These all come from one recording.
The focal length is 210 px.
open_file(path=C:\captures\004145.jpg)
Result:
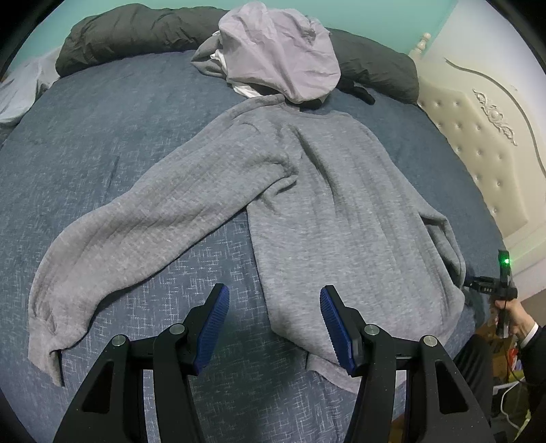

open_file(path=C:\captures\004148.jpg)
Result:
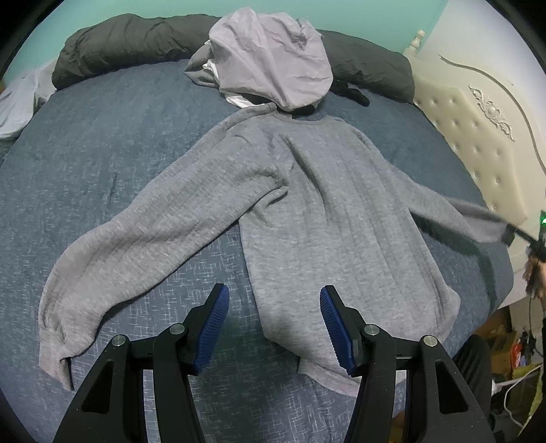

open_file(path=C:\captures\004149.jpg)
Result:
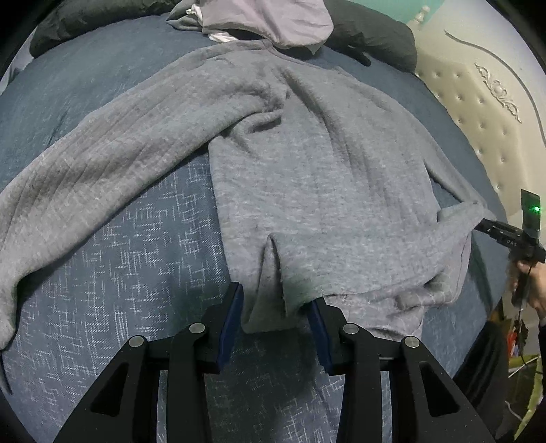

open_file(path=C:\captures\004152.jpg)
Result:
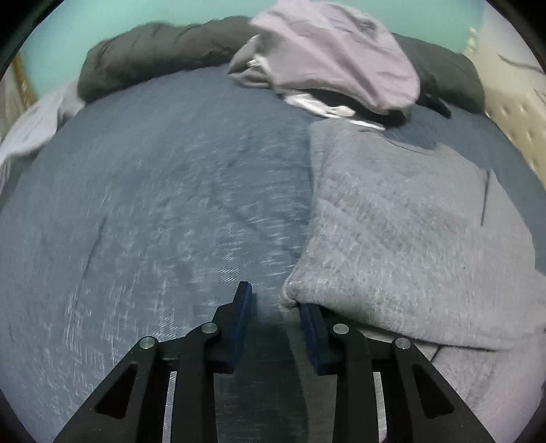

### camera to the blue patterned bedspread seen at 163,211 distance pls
That's 18 cm.

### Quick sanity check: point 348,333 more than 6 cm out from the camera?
Yes.

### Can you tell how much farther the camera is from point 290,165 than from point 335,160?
Roughly 3 cm.

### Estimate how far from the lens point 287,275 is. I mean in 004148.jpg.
About 28 cm from the camera.

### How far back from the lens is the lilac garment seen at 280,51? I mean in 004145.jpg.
Around 38 cm.

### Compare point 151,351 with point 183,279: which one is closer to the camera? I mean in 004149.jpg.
Point 151,351 is closest.

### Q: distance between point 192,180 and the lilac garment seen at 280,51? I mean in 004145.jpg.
42 cm or so.

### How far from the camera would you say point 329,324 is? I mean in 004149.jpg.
Its depth is about 8 cm.

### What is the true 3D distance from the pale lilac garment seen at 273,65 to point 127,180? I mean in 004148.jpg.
About 43 cm, straight-line.

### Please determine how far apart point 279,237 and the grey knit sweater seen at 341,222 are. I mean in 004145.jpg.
The distance is about 12 cm.

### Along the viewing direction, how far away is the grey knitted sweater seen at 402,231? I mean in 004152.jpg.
The grey knitted sweater seen at 402,231 sits about 16 cm away.

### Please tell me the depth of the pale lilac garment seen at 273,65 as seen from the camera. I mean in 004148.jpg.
40 cm, roughly.

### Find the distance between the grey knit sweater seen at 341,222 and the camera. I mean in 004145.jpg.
I'd estimate 33 cm.

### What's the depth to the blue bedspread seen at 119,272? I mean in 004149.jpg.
The blue bedspread seen at 119,272 sits about 12 cm away.

